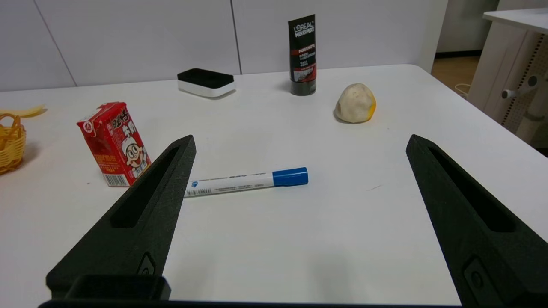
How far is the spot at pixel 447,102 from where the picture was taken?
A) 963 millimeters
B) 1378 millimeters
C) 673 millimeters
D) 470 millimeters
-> D
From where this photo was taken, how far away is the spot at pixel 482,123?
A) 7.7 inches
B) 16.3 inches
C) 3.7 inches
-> B
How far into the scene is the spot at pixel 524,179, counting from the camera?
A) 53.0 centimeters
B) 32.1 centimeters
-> B
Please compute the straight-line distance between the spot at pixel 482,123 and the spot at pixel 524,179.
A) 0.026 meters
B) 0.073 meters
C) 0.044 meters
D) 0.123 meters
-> D
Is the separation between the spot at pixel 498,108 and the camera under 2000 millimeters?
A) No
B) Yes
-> B
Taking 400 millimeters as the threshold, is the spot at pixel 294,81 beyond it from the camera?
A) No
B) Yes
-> B
